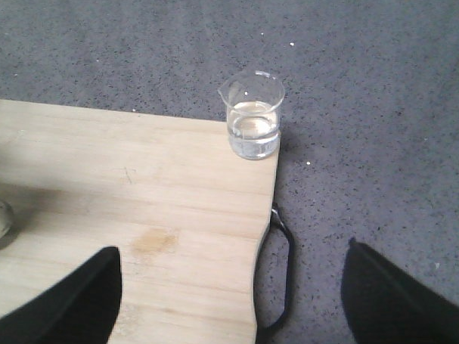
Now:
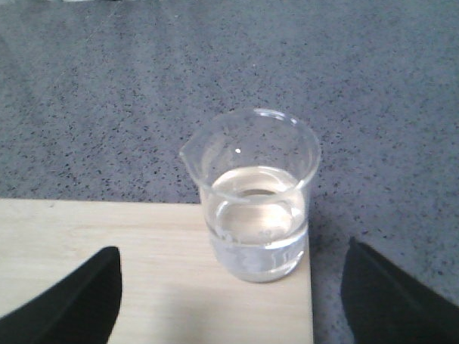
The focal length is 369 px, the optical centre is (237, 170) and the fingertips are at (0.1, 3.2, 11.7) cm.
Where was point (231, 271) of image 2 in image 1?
[238, 154]
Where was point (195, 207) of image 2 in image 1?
[219, 122]
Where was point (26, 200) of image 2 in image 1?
[123, 112]
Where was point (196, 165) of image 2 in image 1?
[226, 97]
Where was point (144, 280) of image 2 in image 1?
[194, 155]
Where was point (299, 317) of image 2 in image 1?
[269, 174]
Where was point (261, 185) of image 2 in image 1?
[257, 110]
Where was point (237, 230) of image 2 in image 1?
[243, 132]
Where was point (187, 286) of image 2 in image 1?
[215, 159]
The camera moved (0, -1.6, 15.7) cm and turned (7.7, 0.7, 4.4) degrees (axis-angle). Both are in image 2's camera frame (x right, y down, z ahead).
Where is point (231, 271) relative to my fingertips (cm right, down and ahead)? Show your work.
In image 1: (238, 154)
Lens distortion: small
With the camera's turn undone = (238, 154) rotated by (-7.7, -0.7, -4.4) degrees = (234, 204)
Parallax in y = 204 - 271 = -67 px
Pixels from centre = 204 - 170 = 34 px
Depth = (focal length * move down - pixels from centre * move ahead) / parallax = (369 * (-1.6) - 34 * 15.7) / (-67) = (-590.4 - 533.8) / (-67) = -1124.2 / (-67) = 16.8 cm
Right of the camera = (x - centre x) * depth / focal length = (231 - 237) * 16.8 / 369 = -0.3 cm
Down from the camera = (y - centre y) * depth / focal length = (271 - 170) * 16.8 / 369 = 4.6 cm
Offset = (right, down, depth) - fingertips = (-0.3, 4.6, 16.8) - (0.1, 3.2, 11.7) = (-0.4, 1.4, 5.1) cm
If I closed now, would that point be between the fingertips? no
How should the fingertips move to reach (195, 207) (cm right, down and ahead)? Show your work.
In image 1: (219, 122)
Lens distortion: small
With the camera's turn undone = (219, 122) rotated by (-7.7, -0.7, -4.4) degrees = (213, 173)
Parallax in y = 173 - 207 = -34 px
Pixels from centre = 173 - 170 = 3 px
Depth = (focal length * move down - pixels from centre * move ahead) / parallax = (369 * (-1.6) - 3 * 15.7) / (-34) = (-590.4 - 47.1) / (-34) = -637.5 / (-34) = 18.8 cm
Right of the camera = (x - centre x) * depth / focal length = (195 - 237) * 18.8 / 369 = -2.1 cm
Down from the camera = (y - centre y) * depth / focal length = (207 - 170) * 18.8 / 369 = 1.9 cm
Offset = (right, down, depth) - fingertips = (-2.1, 1.9, 18.8) - (0.1, 3.2, 11.7) = (-2.2, -1.3, 7.1) cm
If I closed now, would that point be between the fingertips? no
